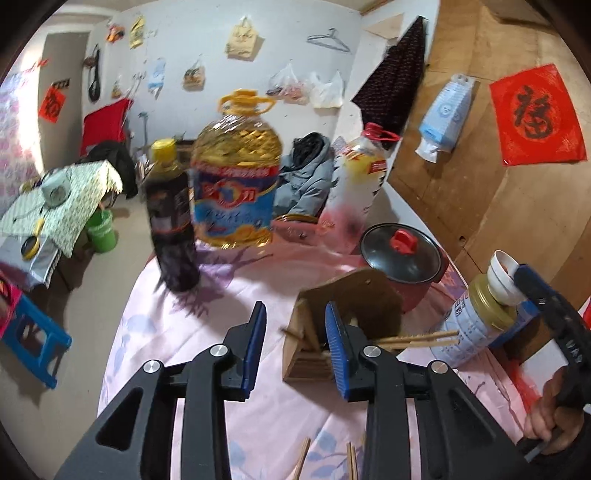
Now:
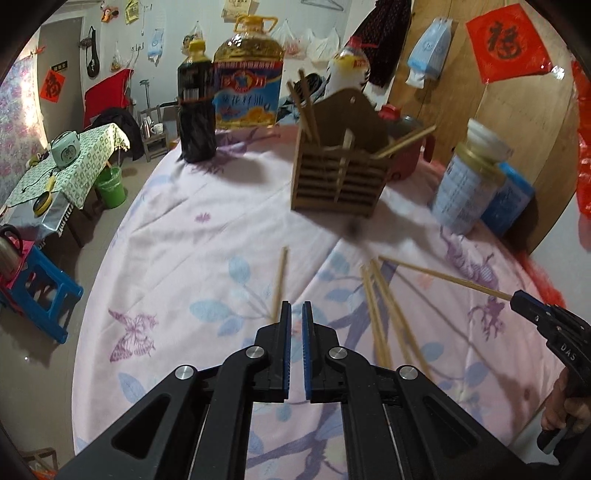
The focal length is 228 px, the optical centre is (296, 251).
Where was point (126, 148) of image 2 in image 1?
[119, 190]
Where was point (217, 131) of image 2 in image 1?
[200, 249]
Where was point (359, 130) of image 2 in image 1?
[367, 307]
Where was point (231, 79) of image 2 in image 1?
[214, 189]
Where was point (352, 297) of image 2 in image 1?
[336, 471]
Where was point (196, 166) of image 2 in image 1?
[178, 300]
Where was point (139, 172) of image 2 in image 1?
[132, 214]
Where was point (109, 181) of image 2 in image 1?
[99, 227]
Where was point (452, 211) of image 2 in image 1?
[452, 352]
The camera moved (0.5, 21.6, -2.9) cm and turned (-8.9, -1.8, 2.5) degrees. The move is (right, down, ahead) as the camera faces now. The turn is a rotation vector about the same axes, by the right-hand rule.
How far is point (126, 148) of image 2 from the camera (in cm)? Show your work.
Same point in image 1: (119, 190)
Lens distortion: too large to triangulate
Depth by eye ≈ 129.5 cm
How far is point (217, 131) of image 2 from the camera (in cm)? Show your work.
Same point in image 1: (200, 249)
Lens distortion: too large to triangulate
Depth by eye ≈ 46.4 cm
